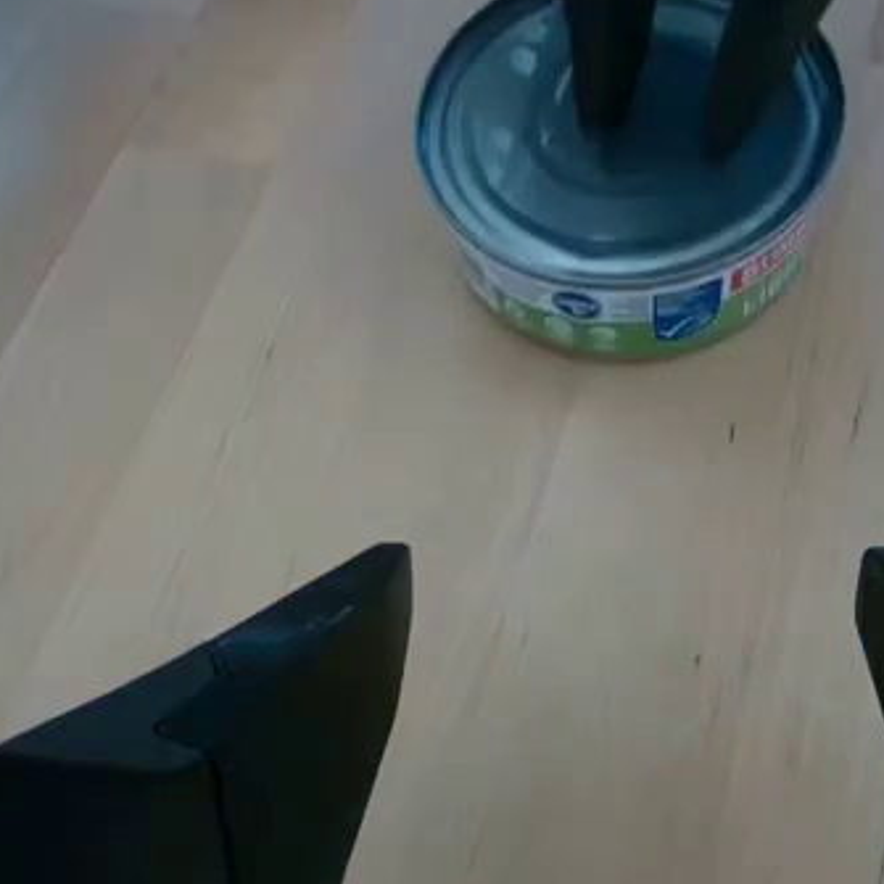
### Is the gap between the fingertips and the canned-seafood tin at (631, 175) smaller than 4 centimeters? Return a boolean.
false

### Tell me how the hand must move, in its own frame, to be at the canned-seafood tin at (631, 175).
0.7 centimeters right, 4.7 centimeters up and 7.2 centimeters forward

